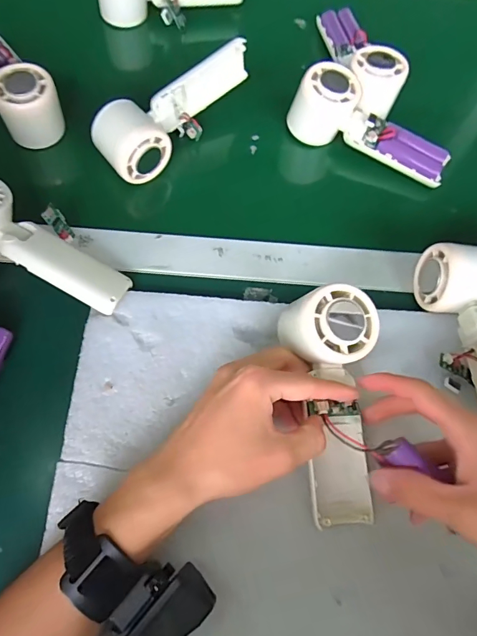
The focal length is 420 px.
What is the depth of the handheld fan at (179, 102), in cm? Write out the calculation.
Edge pixels: (97, 150), (248, 73)
Real span ≈ 16.3 cm
Apparent span = √((248 − 97)² + (150 − 73)²) = 169 px
Depth = focal length × real span ÷ apparent span = 420 × 16.3 ÷ 169 = 40.5 cm
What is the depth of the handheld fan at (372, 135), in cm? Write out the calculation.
Edge pixels: (291, 102), (450, 157)
Real span ≈ 16.6 cm
Apparent span = √((450 − 291)² + (157 − 102)²) = 168 px
Depth = focal length × real span ÷ apparent span = 420 × 16.6 ÷ 168 = 41.5 cm
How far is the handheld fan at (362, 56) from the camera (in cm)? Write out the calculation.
Edge pixels: (323, 11), (385, 119)
Real span ≈ 13.3 cm
Apparent span = √((385 − 323)² + (119 − 11)²) = 125 px
Depth = focal length × real span ÷ apparent span = 420 × 13.3 ÷ 125 = 44.7 cm
